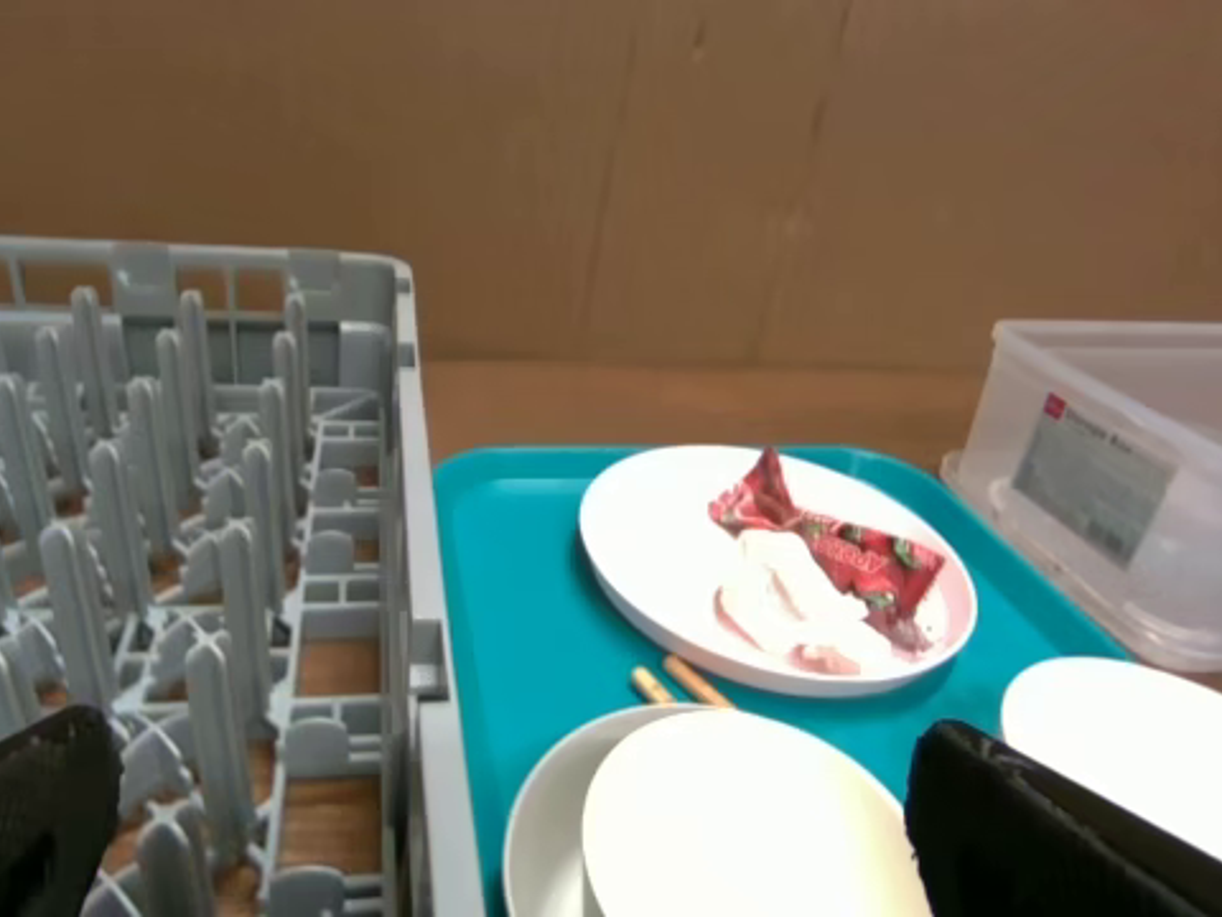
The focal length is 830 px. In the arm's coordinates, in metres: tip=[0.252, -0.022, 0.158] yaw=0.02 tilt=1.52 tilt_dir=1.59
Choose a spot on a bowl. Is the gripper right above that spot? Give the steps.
Bowl: at (721, 816)
Going straight down, the gripper lands: below the image
Gap right in the image: about 0.055 m
Gap up in the image: about 0.056 m
Image right, in the arm's axes = (cos(yaw), sin(yaw)) = (cos(0.02), sin(0.02)) = (1.000, 0.020)
Image up, in the arm's axes = (-sin(yaw), cos(yaw)) = (-0.020, 1.000)
Move = gap right * image right + gap up * image up = 0.055 * (1.000, 0.020) + 0.056 * (-0.020, 1.000) = (0.054, 0.057) m
Goal = tip + move = (0.252, -0.022) + (0.054, 0.057) = (0.306, 0.035) m
Distance to move = sqrt(0.054^2 + 0.057^2) = 0.079 m
Lined up (within 0.02 m)? 0.079 >= 0.02, so no
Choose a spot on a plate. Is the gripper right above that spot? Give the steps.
Plate: at (658, 531)
Going straight down, the gripper lands: below the image
Gap right in the image: about 0.087 m
Gap up in the image: about 0.281 m
Image right, in the arm's axes = (cos(yaw), sin(yaw)) = (cos(0.02), sin(0.02)) = (1.000, 0.020)
Image up, in the arm's axes = (-sin(yaw), cos(yaw)) = (-0.020, 1.000)
Move = gap right * image right + gap up * image up = 0.087 * (1.000, 0.020) + 0.281 * (-0.020, 1.000) = (0.081, 0.283) m
Goal = tip + move = (0.252, -0.022) + (0.081, 0.283) = (0.333, 0.261) m
Distance to move = sqrt(0.081^2 + 0.283^2) = 0.294 m
Lined up (within 0.02 m)? 0.294 >= 0.02, so no
